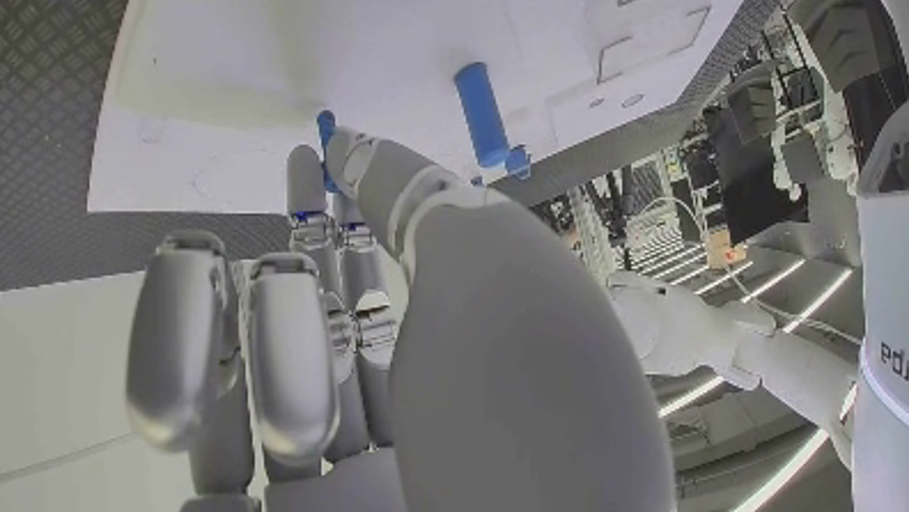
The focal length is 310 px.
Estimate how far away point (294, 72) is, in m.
0.112
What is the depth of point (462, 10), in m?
0.107
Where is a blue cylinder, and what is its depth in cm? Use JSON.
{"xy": [478, 99], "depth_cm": 13.6}
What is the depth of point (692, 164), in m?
2.460
